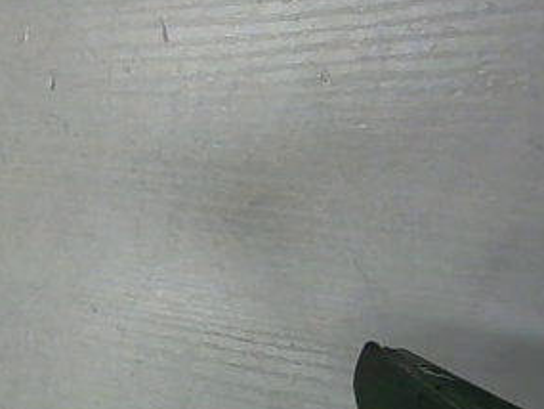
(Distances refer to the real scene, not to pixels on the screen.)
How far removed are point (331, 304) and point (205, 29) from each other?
0.079 m

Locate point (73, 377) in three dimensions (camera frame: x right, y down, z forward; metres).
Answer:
(-0.062, 0.054, 0.227)

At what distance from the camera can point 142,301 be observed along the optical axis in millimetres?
216

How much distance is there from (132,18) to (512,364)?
5.19 inches

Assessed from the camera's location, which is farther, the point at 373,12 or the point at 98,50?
the point at 98,50

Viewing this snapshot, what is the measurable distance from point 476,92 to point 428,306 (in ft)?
0.171

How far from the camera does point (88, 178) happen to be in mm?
217

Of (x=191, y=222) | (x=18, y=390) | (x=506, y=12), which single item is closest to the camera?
(x=506, y=12)

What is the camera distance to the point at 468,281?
190 millimetres

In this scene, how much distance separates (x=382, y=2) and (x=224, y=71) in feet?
0.140

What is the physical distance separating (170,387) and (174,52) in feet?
0.312

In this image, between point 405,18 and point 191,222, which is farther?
point 191,222

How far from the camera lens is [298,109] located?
0.197 metres

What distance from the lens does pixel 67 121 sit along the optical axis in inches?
8.52

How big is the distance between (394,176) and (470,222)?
21 mm

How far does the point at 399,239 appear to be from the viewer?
0.193 meters

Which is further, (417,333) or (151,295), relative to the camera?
(151,295)

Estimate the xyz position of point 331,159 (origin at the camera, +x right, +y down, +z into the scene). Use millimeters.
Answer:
(14, -11, 196)

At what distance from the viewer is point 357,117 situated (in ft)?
0.632

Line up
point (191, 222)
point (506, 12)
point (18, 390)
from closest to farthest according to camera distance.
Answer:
point (506, 12), point (191, 222), point (18, 390)

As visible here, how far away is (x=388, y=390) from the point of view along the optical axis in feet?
0.454

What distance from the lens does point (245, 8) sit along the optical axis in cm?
19.8

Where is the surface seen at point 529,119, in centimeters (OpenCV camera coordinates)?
(5.7, -1.9, 18.2)
